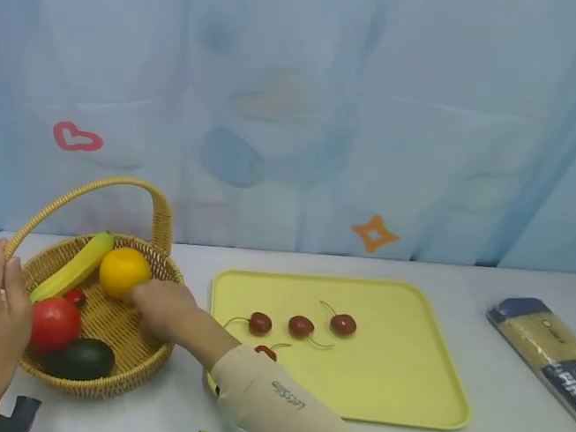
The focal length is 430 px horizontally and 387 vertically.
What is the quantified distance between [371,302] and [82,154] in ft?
1.604

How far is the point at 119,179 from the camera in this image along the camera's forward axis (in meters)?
0.448

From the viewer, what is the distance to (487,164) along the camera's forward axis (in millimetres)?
622

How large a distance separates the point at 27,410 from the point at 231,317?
312 mm

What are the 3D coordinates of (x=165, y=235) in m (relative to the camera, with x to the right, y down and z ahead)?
(-0.167, 0.032, 0.595)

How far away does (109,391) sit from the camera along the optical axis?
518mm

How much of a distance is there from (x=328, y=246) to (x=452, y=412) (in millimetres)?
287

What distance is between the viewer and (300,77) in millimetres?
519

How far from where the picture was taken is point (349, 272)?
0.762m

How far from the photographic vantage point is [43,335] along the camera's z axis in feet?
1.665

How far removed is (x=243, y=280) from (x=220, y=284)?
1.48 inches

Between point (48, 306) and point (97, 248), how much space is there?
4.71 inches

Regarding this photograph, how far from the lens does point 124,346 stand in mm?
593

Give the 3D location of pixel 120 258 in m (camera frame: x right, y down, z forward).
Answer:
(-0.233, 0.071, 0.590)

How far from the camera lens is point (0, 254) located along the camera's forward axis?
36.8 centimetres

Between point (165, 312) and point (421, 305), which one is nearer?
point (165, 312)

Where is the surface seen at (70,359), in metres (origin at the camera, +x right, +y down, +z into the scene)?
(-0.260, 0.200, 0.496)

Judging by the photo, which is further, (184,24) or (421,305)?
(421,305)

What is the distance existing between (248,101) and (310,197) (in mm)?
205

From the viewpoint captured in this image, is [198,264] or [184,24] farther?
[198,264]

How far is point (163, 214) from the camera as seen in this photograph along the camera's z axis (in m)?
0.562
